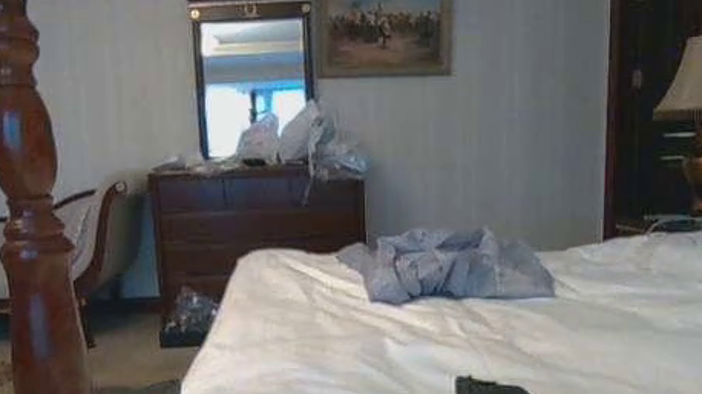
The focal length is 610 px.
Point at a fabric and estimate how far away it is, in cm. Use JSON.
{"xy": [419, 262], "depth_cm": 128.8}
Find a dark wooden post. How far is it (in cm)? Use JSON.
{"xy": [51, 382], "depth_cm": 76.3}
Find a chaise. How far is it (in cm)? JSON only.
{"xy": [103, 219], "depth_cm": 303.8}
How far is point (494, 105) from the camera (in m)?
3.705
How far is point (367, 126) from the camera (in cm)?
371.5
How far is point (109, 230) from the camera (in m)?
3.079
